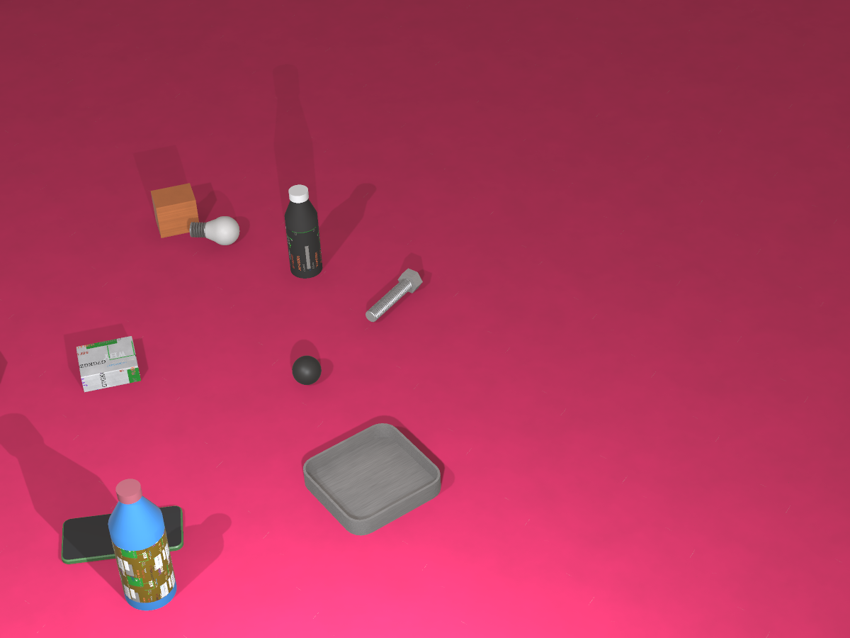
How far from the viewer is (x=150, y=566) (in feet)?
6.497

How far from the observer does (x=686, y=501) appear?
84.26 inches

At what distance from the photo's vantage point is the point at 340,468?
2.205 meters

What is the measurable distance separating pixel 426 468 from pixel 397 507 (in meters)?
0.092

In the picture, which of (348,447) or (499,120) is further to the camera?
(499,120)

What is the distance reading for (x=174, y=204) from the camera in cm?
259.8

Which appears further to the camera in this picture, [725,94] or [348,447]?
[725,94]

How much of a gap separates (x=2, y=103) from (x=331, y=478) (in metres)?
1.186

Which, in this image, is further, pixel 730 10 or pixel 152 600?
pixel 730 10

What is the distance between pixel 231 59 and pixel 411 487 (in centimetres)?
119.5

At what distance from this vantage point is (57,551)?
2111 millimetres

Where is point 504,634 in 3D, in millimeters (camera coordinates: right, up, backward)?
(98, -388, -1980)

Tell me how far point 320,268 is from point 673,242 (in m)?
0.566

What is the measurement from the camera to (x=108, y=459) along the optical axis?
7.351ft

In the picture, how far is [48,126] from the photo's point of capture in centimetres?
290.1

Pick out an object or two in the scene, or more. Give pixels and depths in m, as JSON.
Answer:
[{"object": "ball", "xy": [307, 370], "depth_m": 2.315}, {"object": "tray", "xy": [372, 478], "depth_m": 2.189}]

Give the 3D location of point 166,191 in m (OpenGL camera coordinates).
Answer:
(-0.422, 0.209, -2.628)

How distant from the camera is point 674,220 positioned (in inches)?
103.07
